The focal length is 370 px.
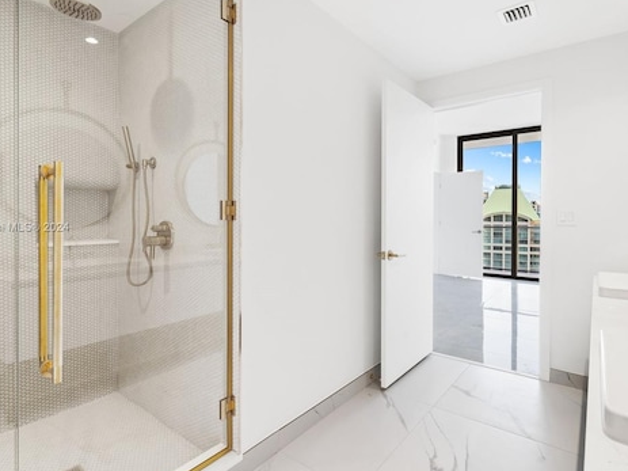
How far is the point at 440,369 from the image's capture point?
9.35 feet

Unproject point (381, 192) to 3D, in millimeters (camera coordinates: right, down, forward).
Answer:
(484, -308, 2568)

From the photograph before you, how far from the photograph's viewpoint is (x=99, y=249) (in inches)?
56.3

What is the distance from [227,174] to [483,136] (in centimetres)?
606

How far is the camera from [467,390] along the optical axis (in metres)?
2.52

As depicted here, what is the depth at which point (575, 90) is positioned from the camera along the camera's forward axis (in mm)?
2415

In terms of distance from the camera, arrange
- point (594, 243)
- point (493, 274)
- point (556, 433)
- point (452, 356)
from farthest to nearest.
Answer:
point (493, 274) → point (452, 356) → point (594, 243) → point (556, 433)

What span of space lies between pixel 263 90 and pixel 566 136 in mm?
2096

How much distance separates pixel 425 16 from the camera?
2149 millimetres

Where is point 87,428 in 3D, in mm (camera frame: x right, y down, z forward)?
(-851, 725, 1449)

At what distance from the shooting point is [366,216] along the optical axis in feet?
8.49

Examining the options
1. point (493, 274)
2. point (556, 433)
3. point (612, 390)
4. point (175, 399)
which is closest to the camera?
point (612, 390)

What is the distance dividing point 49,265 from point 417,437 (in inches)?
74.7

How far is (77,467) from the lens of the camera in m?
1.43

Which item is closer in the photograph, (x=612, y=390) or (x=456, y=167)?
(x=612, y=390)

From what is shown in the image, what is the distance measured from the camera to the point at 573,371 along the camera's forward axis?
2480 millimetres

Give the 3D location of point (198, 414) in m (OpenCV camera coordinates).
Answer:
(-0.52, 0.82, 1.74)

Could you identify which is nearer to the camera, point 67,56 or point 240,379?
point 67,56

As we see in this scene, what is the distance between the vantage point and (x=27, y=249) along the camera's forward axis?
1.26m

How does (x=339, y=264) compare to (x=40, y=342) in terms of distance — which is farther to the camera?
(x=339, y=264)

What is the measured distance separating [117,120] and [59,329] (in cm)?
77

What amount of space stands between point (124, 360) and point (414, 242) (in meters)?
2.07

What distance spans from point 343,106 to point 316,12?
1.79ft
